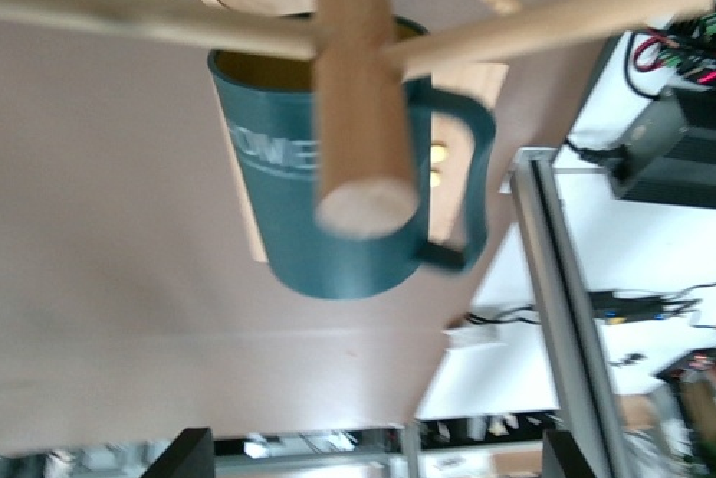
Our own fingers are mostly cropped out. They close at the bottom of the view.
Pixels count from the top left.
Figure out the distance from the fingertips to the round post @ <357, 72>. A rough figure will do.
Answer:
11 cm
